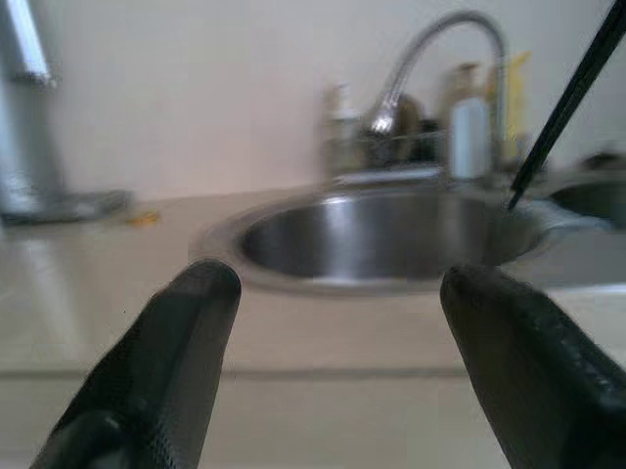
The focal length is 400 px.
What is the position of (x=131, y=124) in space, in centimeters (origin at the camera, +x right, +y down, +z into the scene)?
(-36.0, -21.3, 77.5)

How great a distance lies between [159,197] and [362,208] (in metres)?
0.41

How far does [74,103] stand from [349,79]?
53.4 cm

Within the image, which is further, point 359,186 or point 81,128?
point 81,128

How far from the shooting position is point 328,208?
0.66 m

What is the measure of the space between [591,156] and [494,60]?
0.25 meters

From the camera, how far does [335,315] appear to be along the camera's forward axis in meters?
0.27

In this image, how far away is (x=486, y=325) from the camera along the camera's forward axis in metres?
0.08

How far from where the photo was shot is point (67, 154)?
0.80 meters

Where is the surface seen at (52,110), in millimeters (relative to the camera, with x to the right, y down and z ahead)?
(-518, -241, 777)

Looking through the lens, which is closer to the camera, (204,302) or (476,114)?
(204,302)

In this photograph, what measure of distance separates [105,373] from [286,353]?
0.17 meters

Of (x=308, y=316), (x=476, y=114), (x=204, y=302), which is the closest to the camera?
(x=204, y=302)

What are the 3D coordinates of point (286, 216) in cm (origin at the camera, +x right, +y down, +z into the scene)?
(-4.6, -2.6, 61.6)

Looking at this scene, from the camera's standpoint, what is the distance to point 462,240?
623mm

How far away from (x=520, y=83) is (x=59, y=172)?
892mm

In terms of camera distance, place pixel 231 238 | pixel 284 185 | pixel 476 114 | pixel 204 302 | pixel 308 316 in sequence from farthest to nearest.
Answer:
1. pixel 284 185
2. pixel 476 114
3. pixel 231 238
4. pixel 308 316
5. pixel 204 302

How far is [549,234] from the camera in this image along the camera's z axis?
1.429ft

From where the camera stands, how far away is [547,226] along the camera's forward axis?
1.473 feet

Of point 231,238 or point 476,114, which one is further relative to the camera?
point 476,114

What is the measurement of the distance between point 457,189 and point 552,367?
0.64m

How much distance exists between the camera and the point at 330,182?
734 millimetres

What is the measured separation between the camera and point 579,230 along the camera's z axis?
40.7 cm
